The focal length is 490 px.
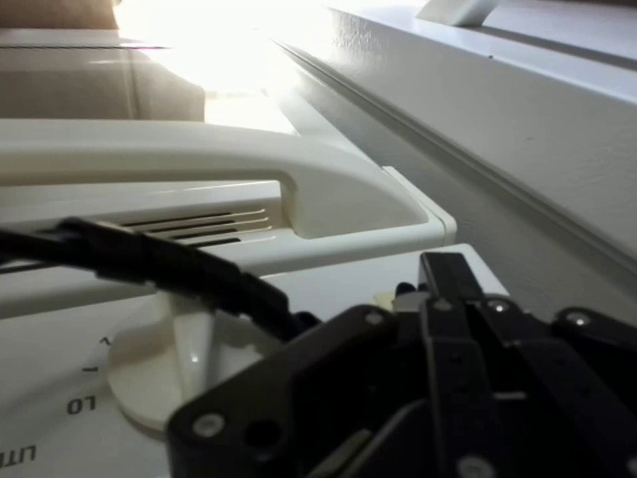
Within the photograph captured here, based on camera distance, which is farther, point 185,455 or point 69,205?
point 69,205

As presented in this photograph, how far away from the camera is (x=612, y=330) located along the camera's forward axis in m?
0.112

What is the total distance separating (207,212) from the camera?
231 millimetres

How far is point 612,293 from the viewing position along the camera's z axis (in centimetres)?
18.5

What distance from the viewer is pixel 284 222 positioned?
0.732ft

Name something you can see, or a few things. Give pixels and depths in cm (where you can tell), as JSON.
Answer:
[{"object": "black cable", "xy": [193, 269]}, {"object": "round white knob", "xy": [193, 359], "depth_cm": 12.6}, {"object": "oven door handle", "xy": [193, 153], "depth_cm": 18.7}]

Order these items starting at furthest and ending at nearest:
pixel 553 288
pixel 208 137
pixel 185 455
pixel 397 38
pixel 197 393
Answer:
pixel 397 38 → pixel 553 288 → pixel 208 137 → pixel 197 393 → pixel 185 455

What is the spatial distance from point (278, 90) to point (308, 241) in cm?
56.0

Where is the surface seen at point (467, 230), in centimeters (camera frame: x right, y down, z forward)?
(8.7, -0.5, 27.8)

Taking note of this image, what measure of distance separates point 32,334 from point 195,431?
100mm

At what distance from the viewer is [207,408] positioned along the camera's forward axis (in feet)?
0.301

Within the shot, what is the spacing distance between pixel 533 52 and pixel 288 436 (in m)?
0.227

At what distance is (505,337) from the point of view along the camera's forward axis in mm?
111

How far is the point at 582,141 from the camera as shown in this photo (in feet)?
0.587

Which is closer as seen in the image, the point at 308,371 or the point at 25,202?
the point at 308,371

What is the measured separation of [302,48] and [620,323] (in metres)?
0.531

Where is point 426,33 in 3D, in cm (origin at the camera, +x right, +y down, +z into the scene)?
(6.7, -12.7, 29.7)

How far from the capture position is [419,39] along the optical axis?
0.294 metres
